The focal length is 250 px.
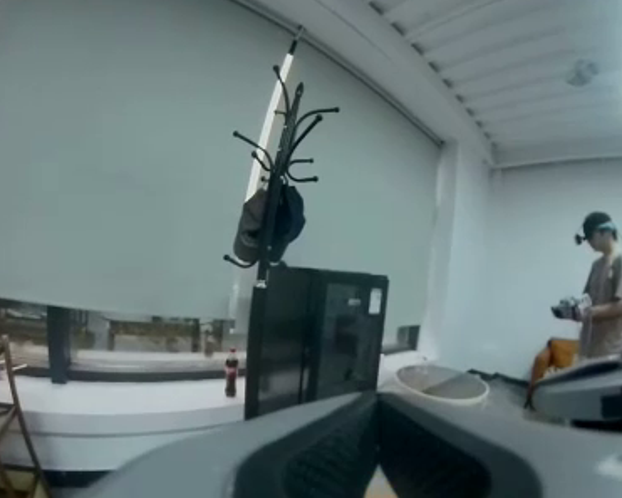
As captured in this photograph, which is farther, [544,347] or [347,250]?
[544,347]

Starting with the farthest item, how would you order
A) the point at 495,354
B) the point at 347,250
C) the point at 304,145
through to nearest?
the point at 495,354 → the point at 347,250 → the point at 304,145

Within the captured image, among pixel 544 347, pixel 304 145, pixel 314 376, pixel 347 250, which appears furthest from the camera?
pixel 544 347

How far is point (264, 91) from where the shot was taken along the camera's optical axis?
1.308m

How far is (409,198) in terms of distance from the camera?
6.339 ft

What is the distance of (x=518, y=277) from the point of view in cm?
213.2

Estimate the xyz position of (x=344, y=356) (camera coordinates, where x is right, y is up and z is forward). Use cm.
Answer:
(11.6, -40.1, 88.7)

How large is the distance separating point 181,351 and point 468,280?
2423 mm

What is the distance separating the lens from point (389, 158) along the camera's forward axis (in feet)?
5.891

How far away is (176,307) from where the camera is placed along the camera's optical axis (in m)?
1.123

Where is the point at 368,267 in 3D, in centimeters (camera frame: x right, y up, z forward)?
(38.8, -12.5, 169.2)

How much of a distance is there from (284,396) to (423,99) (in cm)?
222.9

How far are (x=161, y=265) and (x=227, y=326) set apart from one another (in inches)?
17.75

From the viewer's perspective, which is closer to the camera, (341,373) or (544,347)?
(341,373)

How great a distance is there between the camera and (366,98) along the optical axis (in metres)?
1.668

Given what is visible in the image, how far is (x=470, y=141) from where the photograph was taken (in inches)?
82.22

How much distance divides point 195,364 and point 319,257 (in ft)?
2.941

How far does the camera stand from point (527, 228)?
2.133m

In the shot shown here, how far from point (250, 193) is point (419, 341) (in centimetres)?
188.3

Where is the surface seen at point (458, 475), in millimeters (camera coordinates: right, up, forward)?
(37, -62, 45)

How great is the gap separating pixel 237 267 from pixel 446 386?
147.5 centimetres

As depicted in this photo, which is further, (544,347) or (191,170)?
(544,347)

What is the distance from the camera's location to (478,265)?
7.540 ft
